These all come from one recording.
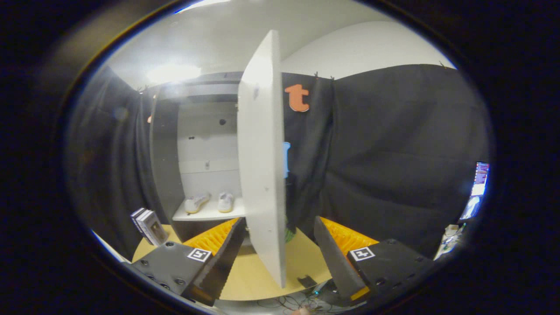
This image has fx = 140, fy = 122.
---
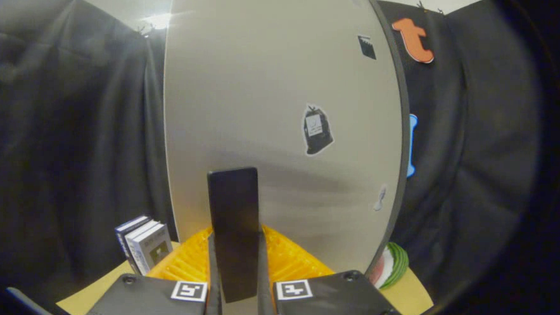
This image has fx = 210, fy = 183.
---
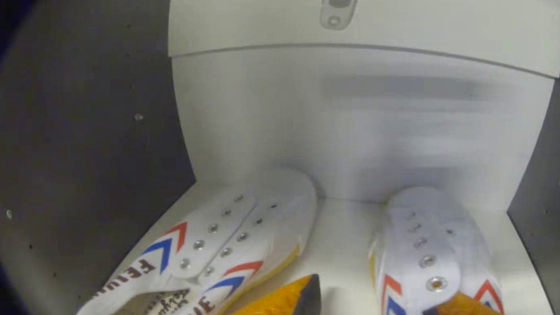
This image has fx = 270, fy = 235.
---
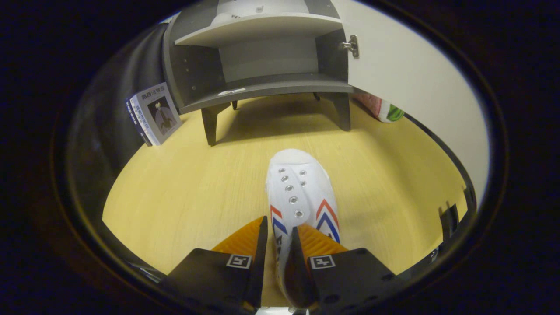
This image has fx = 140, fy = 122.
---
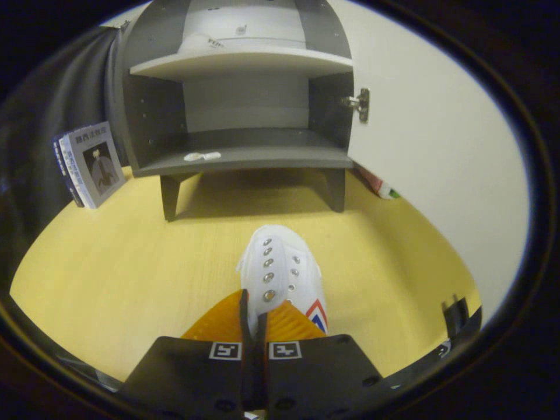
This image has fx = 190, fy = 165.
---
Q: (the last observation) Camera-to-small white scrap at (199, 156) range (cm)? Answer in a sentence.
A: Its depth is about 26.8 cm.
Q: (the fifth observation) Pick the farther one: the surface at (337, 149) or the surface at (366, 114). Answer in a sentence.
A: The surface at (337, 149) is the more distant one.
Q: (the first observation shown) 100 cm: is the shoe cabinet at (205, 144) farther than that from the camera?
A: no
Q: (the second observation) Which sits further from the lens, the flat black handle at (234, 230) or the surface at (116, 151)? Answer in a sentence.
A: The surface at (116, 151) is farther.
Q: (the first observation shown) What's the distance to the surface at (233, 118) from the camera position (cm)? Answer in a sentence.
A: That's 74.2 cm.
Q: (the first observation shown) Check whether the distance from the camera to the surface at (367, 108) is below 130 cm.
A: yes
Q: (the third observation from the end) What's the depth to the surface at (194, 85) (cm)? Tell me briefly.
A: Roughly 24.3 cm from the viewpoint.
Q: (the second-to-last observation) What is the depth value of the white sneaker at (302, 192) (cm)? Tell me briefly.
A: Approximately 15.0 cm.
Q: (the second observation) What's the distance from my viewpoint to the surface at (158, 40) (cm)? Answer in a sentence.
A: I'd say 77.1 cm.
